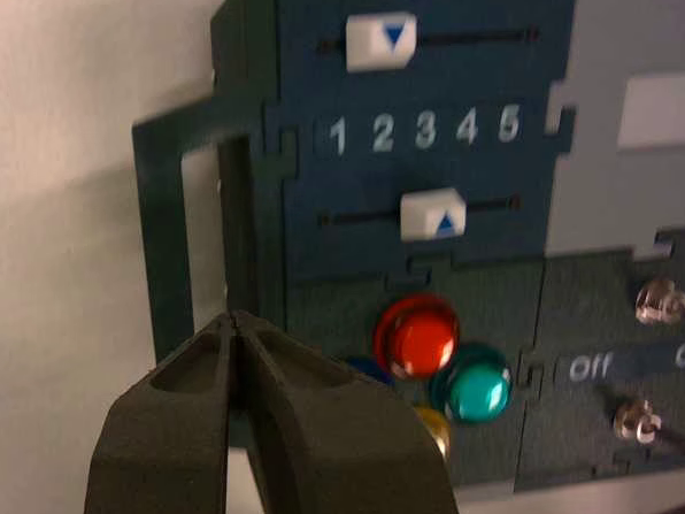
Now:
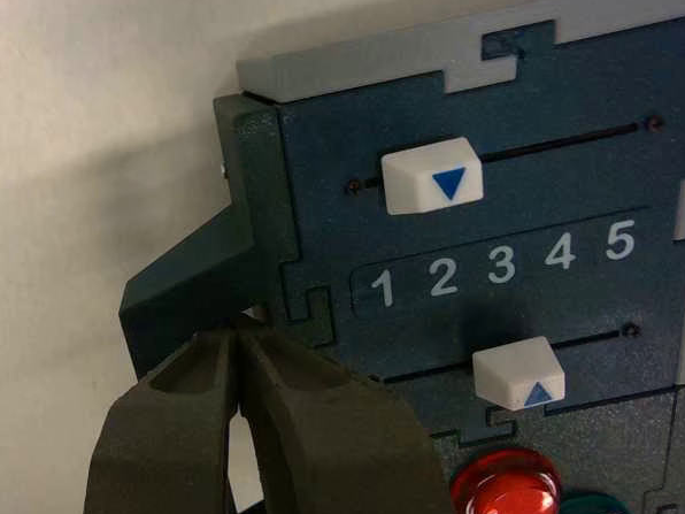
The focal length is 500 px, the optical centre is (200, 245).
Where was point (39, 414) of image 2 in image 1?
[24, 266]
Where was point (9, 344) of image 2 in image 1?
[3, 193]
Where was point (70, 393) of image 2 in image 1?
[54, 246]
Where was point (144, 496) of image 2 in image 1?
on the gripper
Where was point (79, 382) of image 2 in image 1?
[64, 234]
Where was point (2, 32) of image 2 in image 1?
out of view
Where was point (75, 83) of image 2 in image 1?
out of view
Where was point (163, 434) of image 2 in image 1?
on the gripper
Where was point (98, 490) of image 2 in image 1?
on the gripper
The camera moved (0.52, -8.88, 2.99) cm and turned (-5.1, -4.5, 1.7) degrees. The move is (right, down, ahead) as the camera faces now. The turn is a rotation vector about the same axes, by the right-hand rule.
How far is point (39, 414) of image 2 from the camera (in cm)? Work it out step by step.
In image 1: (24, 266)
Lens distortion: small
Corrected for the turn = (24, 266) rotated by (5.1, 4.5, -1.7) degrees = (67, 226)
Parallax in y = 226 - 414 = -188 px
Pixels from centre = 226 - 245 = -19 px
Depth = (focal length * move down - pixels from centre * move ahead) / parallax = (500 * (-8.88) - (-19) * 2.99) / (-188) = (-4440 - (-56.81)) / (-188) = -4383.19 / (-188) = 23.3 cm
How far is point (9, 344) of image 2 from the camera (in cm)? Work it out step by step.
In image 1: (3, 193)
Lens distortion: small
Corrected for the turn = (3, 193) rotated by (5.1, 4.5, -1.7) degrees = (43, 155)
Parallax in y = 155 - 344 = -189 px
Pixels from centre = 155 - 245 = -90 px
Depth = (focal length * move down - pixels from centre * move ahead) / parallax = (500 * (-8.88) - (-90) * 2.99) / (-189) = (-4440 - (-269.1)) / (-189) = -4170.9 / (-189) = 22.1 cm
